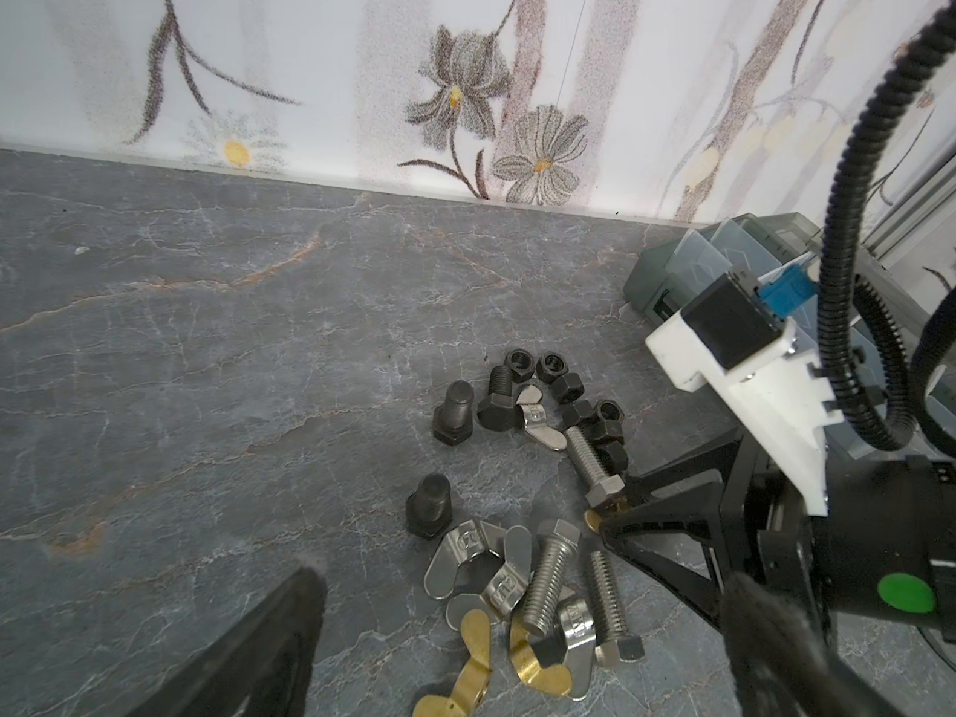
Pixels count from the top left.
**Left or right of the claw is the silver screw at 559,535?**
Right

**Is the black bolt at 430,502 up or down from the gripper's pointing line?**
Down

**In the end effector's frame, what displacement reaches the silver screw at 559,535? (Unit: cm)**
2.2 centimeters right, then 8.8 centimeters down, then 9.2 centimeters forward

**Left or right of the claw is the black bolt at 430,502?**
Left

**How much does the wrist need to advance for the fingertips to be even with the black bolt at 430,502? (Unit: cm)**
8.2 centimeters

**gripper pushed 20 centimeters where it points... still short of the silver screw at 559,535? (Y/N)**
N

